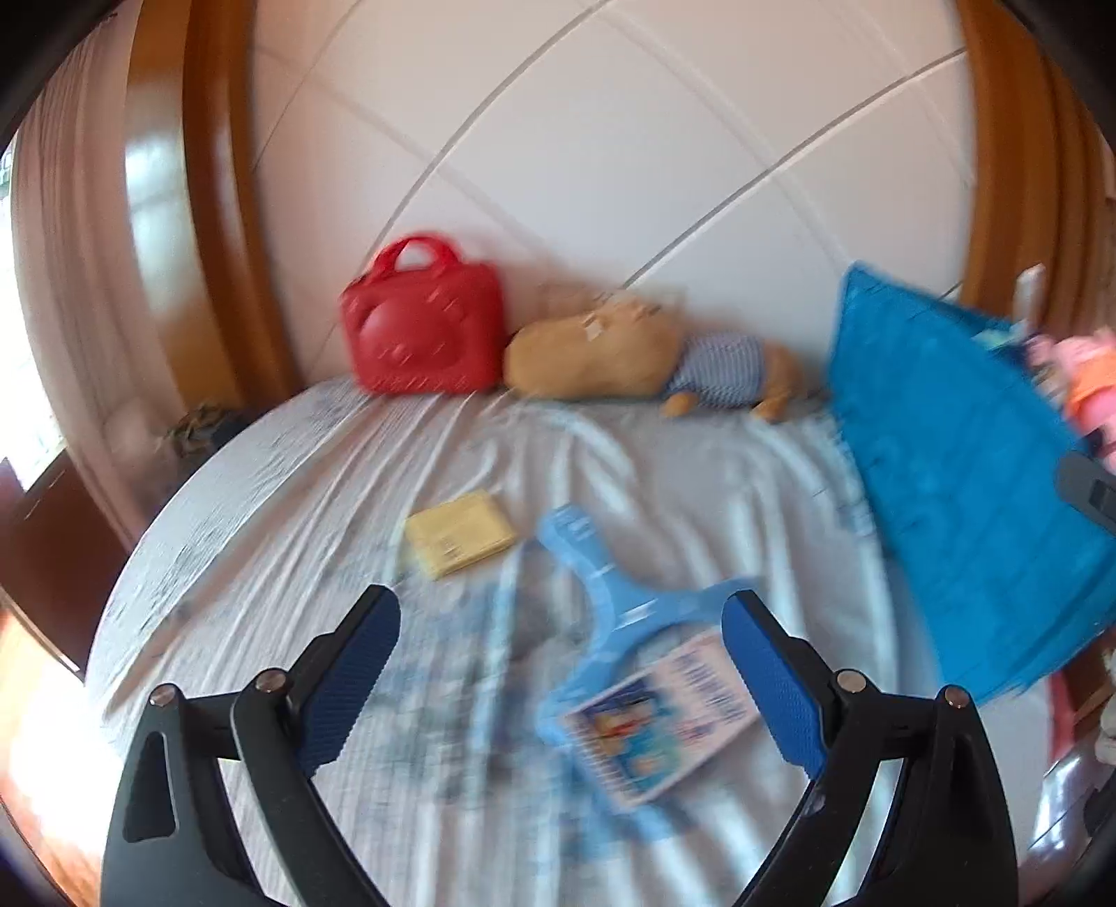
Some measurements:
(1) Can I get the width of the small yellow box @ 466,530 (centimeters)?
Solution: 11.0 cm, roughly.
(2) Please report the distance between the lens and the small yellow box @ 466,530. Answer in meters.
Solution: Estimated at 0.485 m.
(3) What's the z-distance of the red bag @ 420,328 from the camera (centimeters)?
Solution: Roughly 64.6 cm from the viewpoint.
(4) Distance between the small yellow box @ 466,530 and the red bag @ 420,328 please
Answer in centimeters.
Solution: Just about 36.0 cm.
